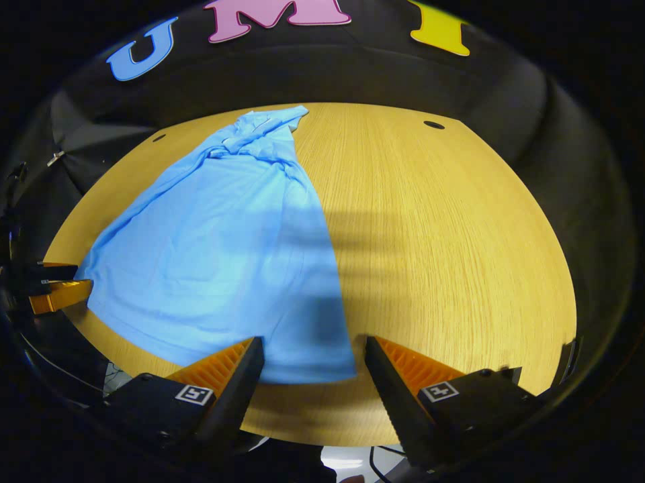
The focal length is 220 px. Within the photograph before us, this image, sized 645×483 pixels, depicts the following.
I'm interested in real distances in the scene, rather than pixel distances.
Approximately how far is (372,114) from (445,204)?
361 mm

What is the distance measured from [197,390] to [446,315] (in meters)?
0.17

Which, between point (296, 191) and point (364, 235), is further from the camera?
point (296, 191)

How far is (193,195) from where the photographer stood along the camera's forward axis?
0.767 feet

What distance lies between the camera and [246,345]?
121mm

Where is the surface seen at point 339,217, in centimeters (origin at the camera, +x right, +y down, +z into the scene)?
(1.7, -2.7, 20.7)

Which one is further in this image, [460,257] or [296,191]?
[296,191]

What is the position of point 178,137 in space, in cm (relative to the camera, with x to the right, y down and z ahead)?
(-39.4, -33.7, 43.1)

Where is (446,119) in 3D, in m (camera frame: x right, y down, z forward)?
(0.364, -0.400, 0.448)

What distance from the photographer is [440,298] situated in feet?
0.50

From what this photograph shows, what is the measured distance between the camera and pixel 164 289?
6.09 inches

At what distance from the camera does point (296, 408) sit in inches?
4.04

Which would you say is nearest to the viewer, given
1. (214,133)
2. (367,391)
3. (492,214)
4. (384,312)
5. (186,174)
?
(367,391)

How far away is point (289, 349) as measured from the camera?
130 millimetres

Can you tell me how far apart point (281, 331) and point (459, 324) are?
14.0 cm

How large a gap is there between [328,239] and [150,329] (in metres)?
0.19

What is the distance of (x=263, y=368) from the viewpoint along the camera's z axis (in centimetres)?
12.1

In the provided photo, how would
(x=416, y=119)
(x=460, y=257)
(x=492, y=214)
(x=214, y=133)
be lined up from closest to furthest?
1. (x=460, y=257)
2. (x=492, y=214)
3. (x=214, y=133)
4. (x=416, y=119)

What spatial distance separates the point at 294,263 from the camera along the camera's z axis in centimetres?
17.3

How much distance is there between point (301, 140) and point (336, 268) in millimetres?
269

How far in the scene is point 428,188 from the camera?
0.772 ft

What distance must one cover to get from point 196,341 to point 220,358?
48 mm

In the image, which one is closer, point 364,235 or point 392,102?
point 364,235
